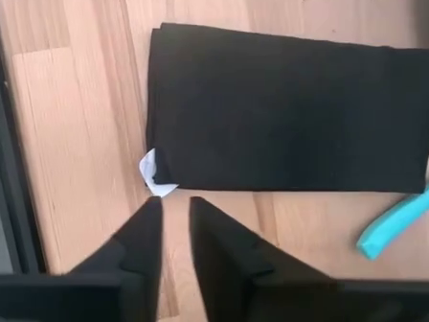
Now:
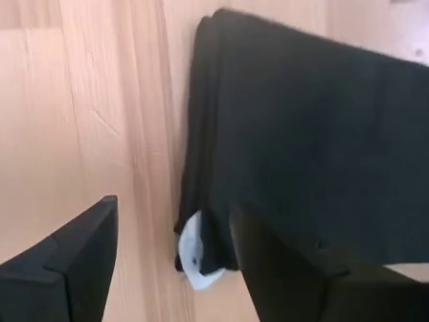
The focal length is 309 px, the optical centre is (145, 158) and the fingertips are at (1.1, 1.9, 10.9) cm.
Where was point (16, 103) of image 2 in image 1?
[49, 93]
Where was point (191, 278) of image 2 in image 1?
[151, 188]
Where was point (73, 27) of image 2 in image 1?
[77, 44]
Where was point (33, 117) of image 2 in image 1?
[58, 100]
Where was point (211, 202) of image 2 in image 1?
[159, 143]
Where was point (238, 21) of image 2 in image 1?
[176, 28]
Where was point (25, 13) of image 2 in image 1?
[50, 39]
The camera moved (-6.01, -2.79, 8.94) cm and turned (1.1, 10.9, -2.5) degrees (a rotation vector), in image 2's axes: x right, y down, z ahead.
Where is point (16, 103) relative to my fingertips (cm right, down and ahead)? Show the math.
Same point in image 1: (49, 93)
Lens distortion: small
Corrected for the turn = (49, 93) rotated by (-1.1, -10.9, 2.5) degrees = (-17, 88)
Shift in x = -17 − 16 = -33 px
Pixels from centre = -17 − 145 = -162 px
Depth = (focal length × move right − pixels from centre × move ahead) ÷ shift = (309 × (-6.01) − (-162) × 8.94) ÷ (-33) = (-1857.09 − (-1448.28)) ÷ (-33) = -408.81 ÷ (-33) = 12.4 cm
Right of the camera = (x − centre x) × depth ÷ focal length = (16 − 145) × 12.4 ÷ 309 = -5.2 cm
Down from the camera = (y − centre y) × depth ÷ focal length = (103 − 158) × 12.4 ÷ 309 = -2.2 cm
From the fingertips = (right, down, depth) − fingertips = (-5.2, -2.2, 12.4) − (1.1, 1.9, 10.9) = (-6.3, -4.1, 1.5) cm
Would the fingertips close on that exact spot? no
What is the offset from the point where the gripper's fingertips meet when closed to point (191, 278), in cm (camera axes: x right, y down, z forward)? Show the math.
Same point in image 1: (151, 188)
Lens distortion: small
Corrected for the turn = (151, 188) rotated by (-1.1, -10.9, 2.5) degrees = (90, 193)
Shift in x = 90 − 191 = -101 px
Pixels from centre = 90 − 145 = -55 px
Depth = (focal length × move right − pixels from centre × move ahead) ÷ shift = (309 × (-6.01) − (-55) × 8.94) ÷ (-101) = (-1857.09 − (-491.7)) ÷ (-101) = -1365.39 ÷ (-101) = 13.5 cm
Right of the camera = (x − centre x) × depth ÷ focal length = (191 − 145) × 13.5 ÷ 309 = 2.0 cm
Down from the camera = (y − centre y) × depth ÷ focal length = (278 − 158) × 13.5 ÷ 309 = 5.2 cm
From the fingertips = (right, down, depth) − fingertips = (2.0, 5.2, 13.5) − (1.1, 1.9, 10.9) = (0.9, 3.3, 2.6) cm
Would the fingertips close on that exact spot? no
